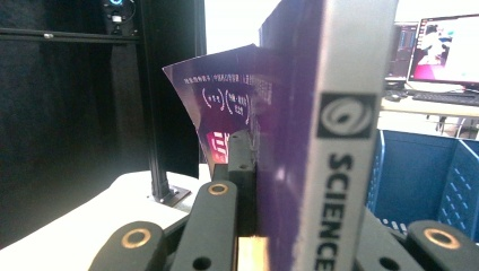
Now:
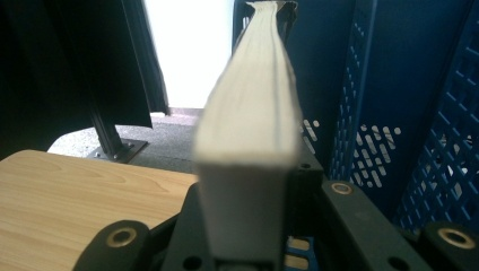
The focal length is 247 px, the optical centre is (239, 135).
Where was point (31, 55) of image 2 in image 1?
[119, 109]
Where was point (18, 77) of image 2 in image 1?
[106, 124]
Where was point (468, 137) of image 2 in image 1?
hidden
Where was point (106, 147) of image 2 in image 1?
[156, 190]
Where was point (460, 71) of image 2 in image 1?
[448, 197]
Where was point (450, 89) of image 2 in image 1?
[444, 207]
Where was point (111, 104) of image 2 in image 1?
[168, 153]
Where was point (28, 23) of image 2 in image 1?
[124, 86]
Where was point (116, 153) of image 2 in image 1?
[163, 197]
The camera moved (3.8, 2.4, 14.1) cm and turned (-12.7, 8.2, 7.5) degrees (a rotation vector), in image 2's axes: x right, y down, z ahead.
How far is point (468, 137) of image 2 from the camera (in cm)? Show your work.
Match in image 1: hidden, so can't triangulate
Estimated depth ≈ 17.6 cm
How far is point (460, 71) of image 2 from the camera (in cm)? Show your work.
Match in image 1: (448, 197)
Lens distortion: small
Without the rotation = (448, 197) rotated by (12.7, -8.2, -7.5) degrees = (393, 116)
Parallax in x = 393 − 460 = -67 px
Pixels from centre = 393 − 239 = 154 px
Depth = (focal length × move right − pixels from centre × move ahead) ÷ parallax = (247 × 3.8 − 154 × 14.1) ÷ (-67) = (938.6 − 2171.4) ÷ (-67) = -1232.8 ÷ (-67) = 18.4 cm
